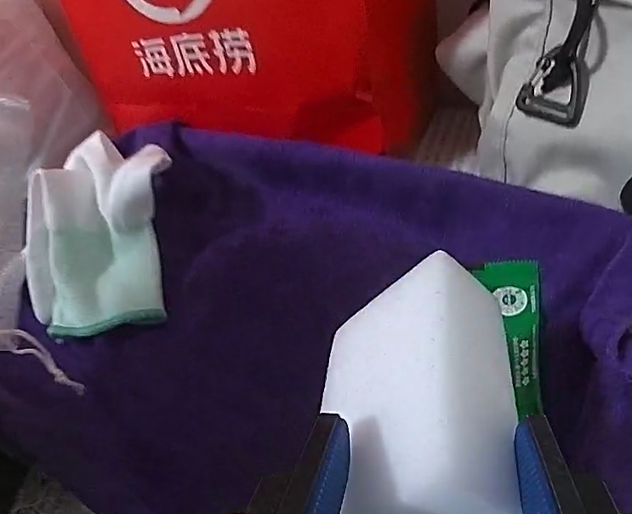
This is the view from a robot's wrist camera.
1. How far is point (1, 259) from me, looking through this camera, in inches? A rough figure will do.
Around 14 inches.
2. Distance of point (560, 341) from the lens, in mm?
Around 205 millimetres.
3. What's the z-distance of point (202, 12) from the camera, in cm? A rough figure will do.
Around 27 centimetres.
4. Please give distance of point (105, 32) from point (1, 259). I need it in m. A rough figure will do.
Around 0.19 metres.
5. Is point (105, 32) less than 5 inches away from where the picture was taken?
No.
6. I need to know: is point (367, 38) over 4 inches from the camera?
Yes.
